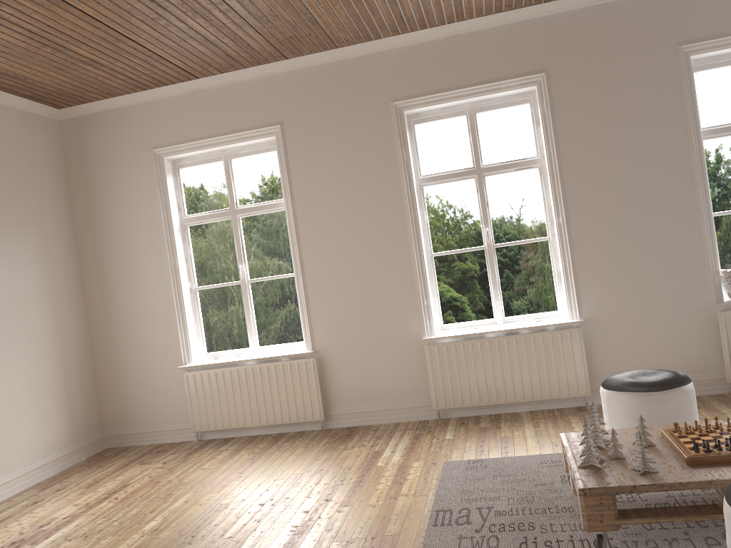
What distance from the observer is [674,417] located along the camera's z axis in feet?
11.5

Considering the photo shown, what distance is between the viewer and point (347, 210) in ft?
17.2

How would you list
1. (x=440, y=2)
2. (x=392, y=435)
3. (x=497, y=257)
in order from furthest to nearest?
(x=497, y=257) → (x=392, y=435) → (x=440, y=2)

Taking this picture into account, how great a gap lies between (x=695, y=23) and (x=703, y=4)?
145mm

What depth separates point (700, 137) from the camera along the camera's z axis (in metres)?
4.70

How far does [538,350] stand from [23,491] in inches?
158

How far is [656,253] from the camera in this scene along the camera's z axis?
4765 millimetres

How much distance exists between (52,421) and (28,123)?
8.24ft

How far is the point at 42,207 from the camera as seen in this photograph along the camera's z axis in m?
5.40

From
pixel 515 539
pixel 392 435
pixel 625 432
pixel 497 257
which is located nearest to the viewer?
pixel 515 539

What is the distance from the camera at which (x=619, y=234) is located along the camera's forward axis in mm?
4814

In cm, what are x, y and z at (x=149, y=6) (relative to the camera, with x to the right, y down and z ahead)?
(-134, -166, 393)

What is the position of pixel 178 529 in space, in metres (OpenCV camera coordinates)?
(-1.04, 1.42, 3.52)

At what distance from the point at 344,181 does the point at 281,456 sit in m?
2.23

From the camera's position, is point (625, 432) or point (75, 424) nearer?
point (625, 432)

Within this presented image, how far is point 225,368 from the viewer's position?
17.8 ft

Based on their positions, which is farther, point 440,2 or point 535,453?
point 440,2

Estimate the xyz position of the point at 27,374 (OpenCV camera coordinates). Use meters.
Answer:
(-2.66, 0.79, 4.98)

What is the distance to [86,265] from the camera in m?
5.76

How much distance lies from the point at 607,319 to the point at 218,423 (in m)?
3.32

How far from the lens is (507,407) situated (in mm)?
5016

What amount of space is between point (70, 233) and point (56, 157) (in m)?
0.69

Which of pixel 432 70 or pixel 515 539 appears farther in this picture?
pixel 432 70
